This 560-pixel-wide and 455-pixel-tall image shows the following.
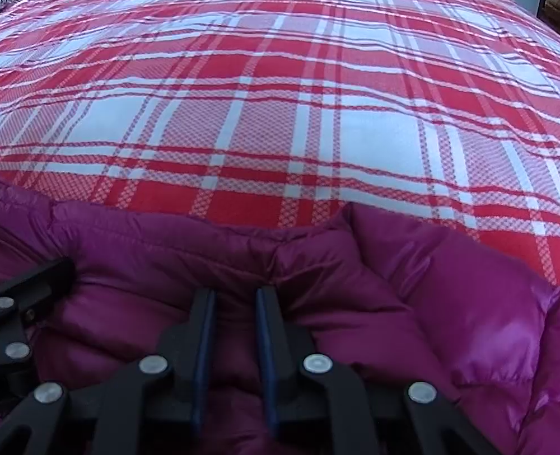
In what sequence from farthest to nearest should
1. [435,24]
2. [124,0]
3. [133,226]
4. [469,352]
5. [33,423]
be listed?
[124,0] → [435,24] → [133,226] → [469,352] → [33,423]

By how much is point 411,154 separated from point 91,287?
0.164 m

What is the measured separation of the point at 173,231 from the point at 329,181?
75 mm

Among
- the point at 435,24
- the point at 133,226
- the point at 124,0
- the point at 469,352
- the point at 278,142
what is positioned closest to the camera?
the point at 469,352

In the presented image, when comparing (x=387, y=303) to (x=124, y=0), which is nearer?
(x=387, y=303)

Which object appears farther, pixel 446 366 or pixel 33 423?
pixel 446 366

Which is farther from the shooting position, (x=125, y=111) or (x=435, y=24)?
(x=435, y=24)

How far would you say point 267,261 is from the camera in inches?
4.91

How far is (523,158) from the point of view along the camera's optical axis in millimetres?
167

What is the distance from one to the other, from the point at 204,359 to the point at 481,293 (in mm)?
91

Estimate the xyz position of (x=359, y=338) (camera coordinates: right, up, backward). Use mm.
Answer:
(25, -34, -100)

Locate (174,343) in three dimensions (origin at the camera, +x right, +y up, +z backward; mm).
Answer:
(-28, -32, -87)

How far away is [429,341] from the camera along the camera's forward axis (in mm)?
103

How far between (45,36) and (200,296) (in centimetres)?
49.6

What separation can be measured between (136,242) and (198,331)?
0.051m

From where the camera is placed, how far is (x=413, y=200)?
5.93 inches

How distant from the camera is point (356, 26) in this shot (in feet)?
0.941

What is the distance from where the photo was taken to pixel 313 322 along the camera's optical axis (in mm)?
110

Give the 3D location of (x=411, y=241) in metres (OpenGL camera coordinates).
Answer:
(0.049, -0.005, -0.120)

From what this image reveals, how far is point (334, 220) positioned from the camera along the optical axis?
13.6 cm

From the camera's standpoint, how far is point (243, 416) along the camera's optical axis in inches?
3.73

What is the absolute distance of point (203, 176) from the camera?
0.519 ft

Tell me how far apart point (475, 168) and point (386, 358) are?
123mm
